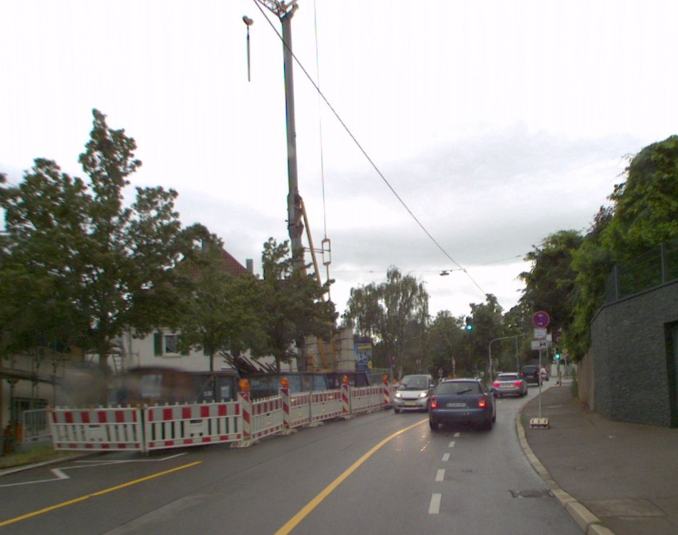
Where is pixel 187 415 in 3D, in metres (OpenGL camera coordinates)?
(-3.26, -3.24, -12.91)

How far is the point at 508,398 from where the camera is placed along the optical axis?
101 feet

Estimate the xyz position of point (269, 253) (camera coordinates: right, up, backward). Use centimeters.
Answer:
(-306, 48, -2842)

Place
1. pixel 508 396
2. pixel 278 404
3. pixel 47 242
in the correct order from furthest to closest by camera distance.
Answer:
pixel 508 396
pixel 278 404
pixel 47 242

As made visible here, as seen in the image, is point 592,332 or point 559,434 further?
point 592,332

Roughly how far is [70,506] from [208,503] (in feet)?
5.78

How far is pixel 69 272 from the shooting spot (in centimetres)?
1634

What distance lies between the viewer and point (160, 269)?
50.3 feet

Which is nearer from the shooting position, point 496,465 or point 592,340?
point 496,465

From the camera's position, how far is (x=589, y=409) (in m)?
17.4

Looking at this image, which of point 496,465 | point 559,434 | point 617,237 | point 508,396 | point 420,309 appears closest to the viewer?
point 496,465

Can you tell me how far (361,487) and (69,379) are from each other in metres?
19.6

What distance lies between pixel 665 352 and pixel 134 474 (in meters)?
11.0

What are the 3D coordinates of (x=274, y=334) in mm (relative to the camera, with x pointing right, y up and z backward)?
(-2779, -3113, -26904)

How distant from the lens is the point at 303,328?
86.3 feet

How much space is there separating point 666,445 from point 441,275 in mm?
24735

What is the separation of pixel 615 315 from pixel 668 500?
30.9 ft

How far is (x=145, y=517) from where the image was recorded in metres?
6.45

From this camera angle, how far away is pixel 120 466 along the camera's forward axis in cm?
1072

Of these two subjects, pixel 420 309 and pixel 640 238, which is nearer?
pixel 640 238

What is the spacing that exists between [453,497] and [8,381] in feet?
60.9

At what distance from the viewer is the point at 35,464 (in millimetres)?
11765

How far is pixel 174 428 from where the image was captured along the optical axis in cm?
1345
